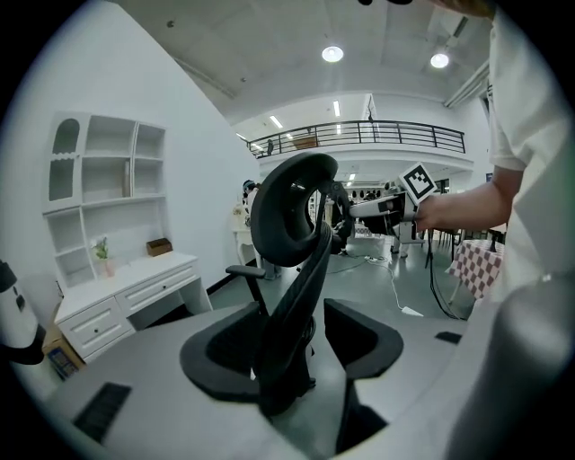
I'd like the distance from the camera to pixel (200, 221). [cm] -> 149.2 centimeters
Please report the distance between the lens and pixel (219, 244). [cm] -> 182.4 centimeters
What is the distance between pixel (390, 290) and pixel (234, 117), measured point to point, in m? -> 7.733 meters
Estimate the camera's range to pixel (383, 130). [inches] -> 126.6 inches
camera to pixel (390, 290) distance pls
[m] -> 1.443 meters
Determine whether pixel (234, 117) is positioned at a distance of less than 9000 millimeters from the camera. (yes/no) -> Yes
